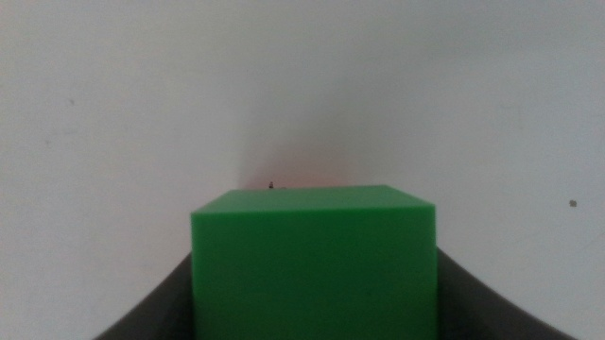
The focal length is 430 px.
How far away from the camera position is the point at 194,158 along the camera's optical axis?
0.563 feet

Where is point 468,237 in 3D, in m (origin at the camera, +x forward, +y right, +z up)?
(0.180, 0.068, -0.028)

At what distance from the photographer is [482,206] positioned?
0.591ft

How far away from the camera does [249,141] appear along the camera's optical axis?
0.567 ft

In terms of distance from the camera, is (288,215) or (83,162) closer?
(288,215)

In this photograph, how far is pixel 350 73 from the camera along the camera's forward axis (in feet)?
0.57

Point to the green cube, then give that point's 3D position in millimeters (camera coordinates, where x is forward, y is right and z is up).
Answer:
(315, 260), at (87, 2, -18)

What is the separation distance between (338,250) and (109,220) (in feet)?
0.39

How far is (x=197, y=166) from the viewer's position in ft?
0.56

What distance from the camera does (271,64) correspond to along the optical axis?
0.17 m

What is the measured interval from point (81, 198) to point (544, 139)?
0.625 feet

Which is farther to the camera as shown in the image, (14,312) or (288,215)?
(14,312)

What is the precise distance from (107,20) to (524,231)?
190mm

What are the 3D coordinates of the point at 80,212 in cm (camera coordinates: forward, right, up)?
(17.0, -9.0, -1.6)

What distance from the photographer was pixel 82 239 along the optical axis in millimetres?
171

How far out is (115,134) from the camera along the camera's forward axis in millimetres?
170

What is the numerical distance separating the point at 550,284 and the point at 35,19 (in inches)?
9.29
